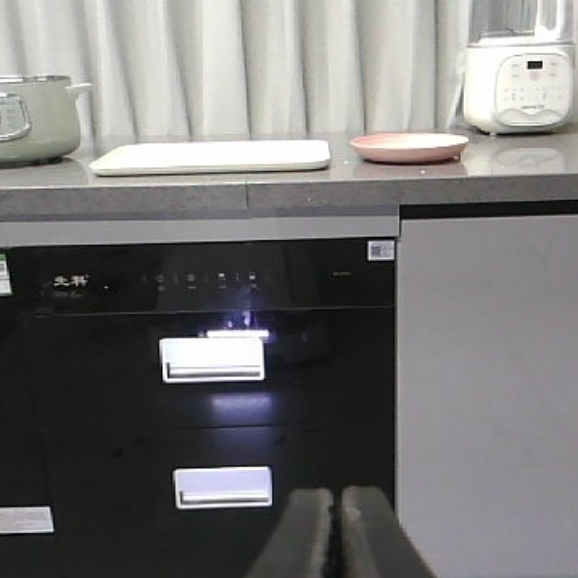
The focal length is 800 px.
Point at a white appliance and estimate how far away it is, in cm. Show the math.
Location: (519, 76)
Endpoints: (466, 60), (572, 60)
Apparent size = 572 - 466 = 106 px
Actual size ~ 20.3 cm
Depth = focal length * actual size / apparent size = 800 * 20.3 / 106 = 153.2 cm
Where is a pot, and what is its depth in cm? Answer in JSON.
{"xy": [0, 119], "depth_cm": 128.5}
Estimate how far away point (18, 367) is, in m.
1.276
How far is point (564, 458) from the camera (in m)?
1.346
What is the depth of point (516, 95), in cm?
152.5
